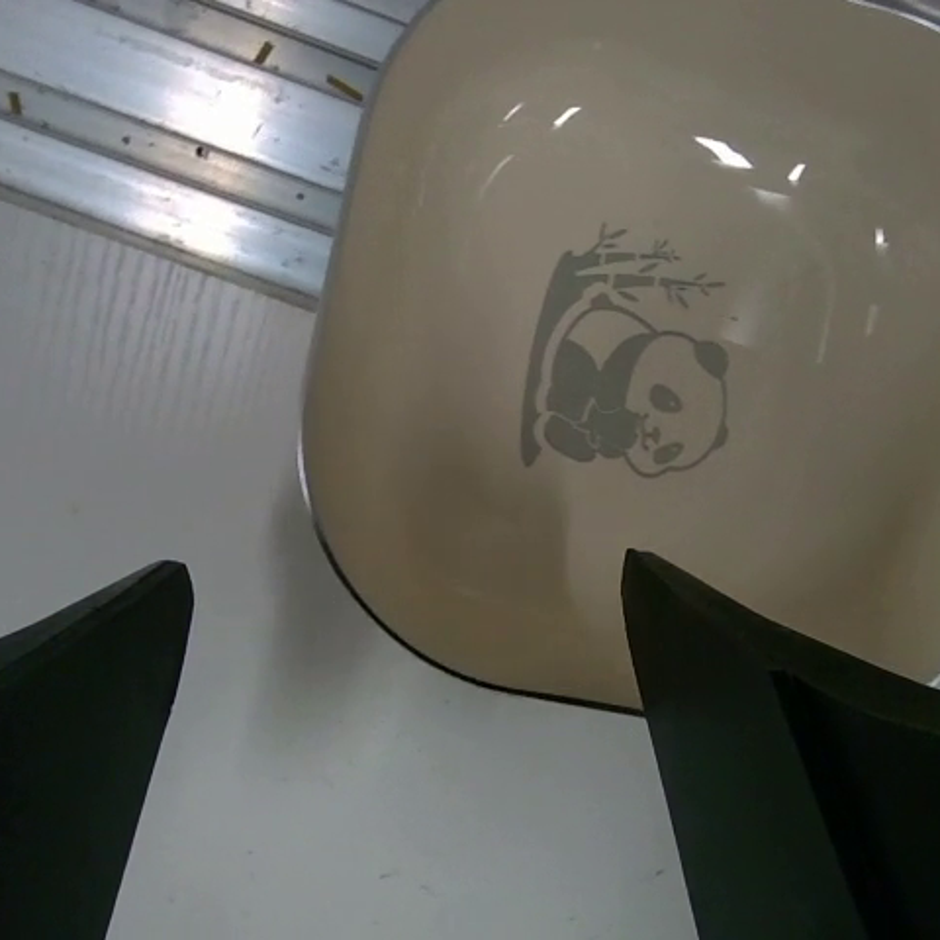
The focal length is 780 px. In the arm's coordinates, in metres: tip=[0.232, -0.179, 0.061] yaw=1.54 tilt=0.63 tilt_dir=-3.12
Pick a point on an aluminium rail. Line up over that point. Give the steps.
Aluminium rail: pixel (96, 120)
Going straight down, the gripper lands at: (416, 522)
Offset right in the image ≈ -0.069 m
Offset up in the image ≈ 0.090 m
Image right, in the arm's axes = (cos(yaw), sin(yaw)) = (cos(1.54), sin(1.54)) = (0.031, 1.000)
Image up, in the arm's axes = (-sin(yaw), cos(yaw)) = (-1.000, 0.031)
Move = offset right * image right + offset up * image up = -0.069 * (0.031, 1.000) + 0.090 * (-1.000, 0.031) = (-0.092, -0.066) m
Target = tip + move = (0.232, -0.179) + (-0.092, -0.066) = (0.140, -0.245) m
Distance to move = sqrt((-0.092)^2 + (-0.066)^2) = 0.113 m
Lined up before the move (within 0.02 m)? 0.113 >= 0.02, so no
